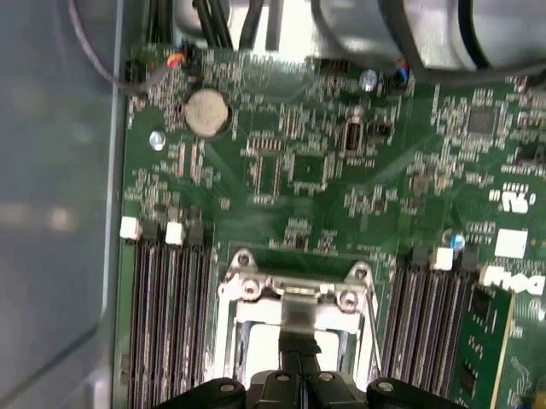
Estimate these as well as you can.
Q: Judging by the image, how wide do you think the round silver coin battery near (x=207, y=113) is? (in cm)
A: 2.1
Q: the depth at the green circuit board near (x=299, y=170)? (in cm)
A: 15.7
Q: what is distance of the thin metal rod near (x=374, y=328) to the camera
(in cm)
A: 16.1
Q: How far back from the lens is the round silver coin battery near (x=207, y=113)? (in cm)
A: 15.1
